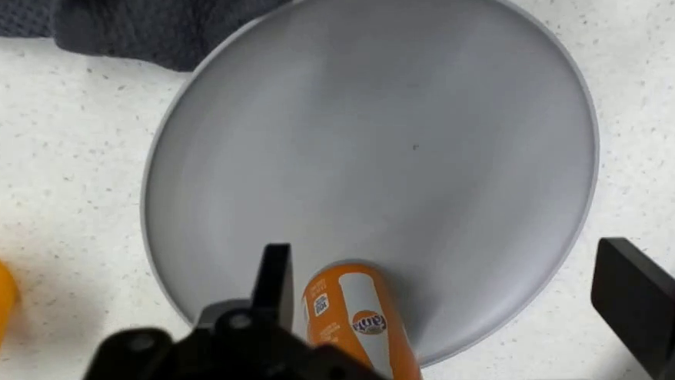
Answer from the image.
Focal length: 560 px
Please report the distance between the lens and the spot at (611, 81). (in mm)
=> Close to 327 mm.
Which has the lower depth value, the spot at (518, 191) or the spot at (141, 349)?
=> Should be the spot at (141, 349).
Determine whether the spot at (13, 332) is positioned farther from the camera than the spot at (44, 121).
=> yes
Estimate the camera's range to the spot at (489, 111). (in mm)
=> It's roughly 316 mm from the lens.
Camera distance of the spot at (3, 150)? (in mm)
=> The depth is 281 mm.
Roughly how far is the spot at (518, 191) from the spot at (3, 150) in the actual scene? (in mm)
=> 287 mm
